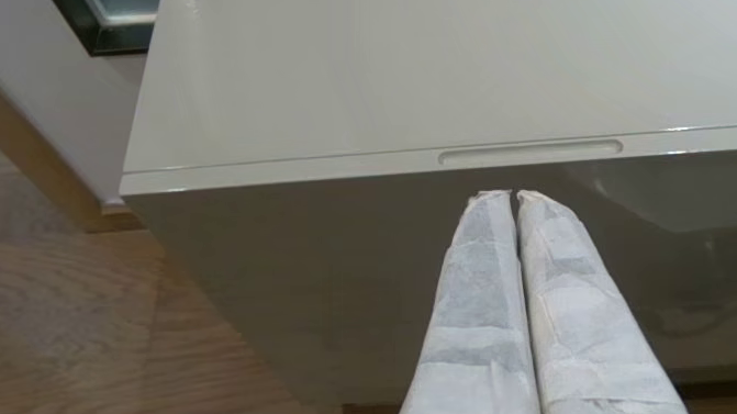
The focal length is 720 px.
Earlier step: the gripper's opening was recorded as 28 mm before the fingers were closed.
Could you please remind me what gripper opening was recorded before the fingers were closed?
The recorded gripper opening was 28 mm.

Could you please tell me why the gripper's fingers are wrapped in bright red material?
They're wrapped in whitish material, not red.

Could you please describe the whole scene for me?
A glossy, pale piece of furniture with a flat top stands on a wood-look floor beside a light wall. Two gripper fingers wrapped in whitish tape reach in from the bottom of the picture, and part of a dark-framed object shows at the upper left.

how far between the slot handle @ (531, 154) and the cabinet @ (272, 289)
(in centimeters) A rough figure will do.
27 centimetres.

Going by depth from the camera, is the slot handle @ (531, 154) the nearer one relative to the cabinet @ (272, 289)? Return a boolean.
True

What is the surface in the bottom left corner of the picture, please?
It is a brown floor with a wood-grain look.

